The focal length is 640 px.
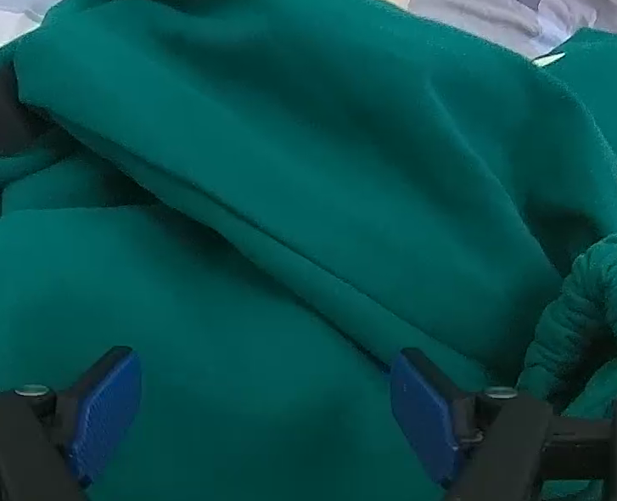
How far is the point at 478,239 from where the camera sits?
0.228 meters

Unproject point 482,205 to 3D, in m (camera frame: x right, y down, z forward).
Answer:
(0.064, -0.016, 0.228)

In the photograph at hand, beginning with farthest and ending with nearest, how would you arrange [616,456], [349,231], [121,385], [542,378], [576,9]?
[576,9] > [349,231] > [542,378] > [121,385] > [616,456]

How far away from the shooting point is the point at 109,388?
4.58 inches

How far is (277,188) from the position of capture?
224 mm

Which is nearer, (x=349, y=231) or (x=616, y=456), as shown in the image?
(x=616, y=456)

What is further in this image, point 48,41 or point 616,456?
point 48,41

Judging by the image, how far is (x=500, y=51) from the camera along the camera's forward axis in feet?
0.846

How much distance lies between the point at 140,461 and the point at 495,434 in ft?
0.392

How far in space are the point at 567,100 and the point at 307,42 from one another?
118 mm

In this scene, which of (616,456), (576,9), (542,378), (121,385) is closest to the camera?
(616,456)

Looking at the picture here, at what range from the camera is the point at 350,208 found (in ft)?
0.740

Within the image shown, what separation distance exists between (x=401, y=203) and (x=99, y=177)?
0.379 ft

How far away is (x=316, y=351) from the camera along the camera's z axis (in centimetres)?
20.6

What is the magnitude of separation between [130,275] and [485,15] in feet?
1.624

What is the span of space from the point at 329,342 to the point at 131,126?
107 mm

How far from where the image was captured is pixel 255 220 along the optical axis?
0.715 ft

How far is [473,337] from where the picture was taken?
0.217m

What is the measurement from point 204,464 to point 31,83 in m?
0.157

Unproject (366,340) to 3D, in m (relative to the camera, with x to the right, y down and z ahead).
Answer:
(0.019, 0.030, 0.210)

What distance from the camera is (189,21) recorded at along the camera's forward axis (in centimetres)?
25.5

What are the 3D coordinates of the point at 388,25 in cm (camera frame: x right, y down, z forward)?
(3.2, -8.8, 23.9)
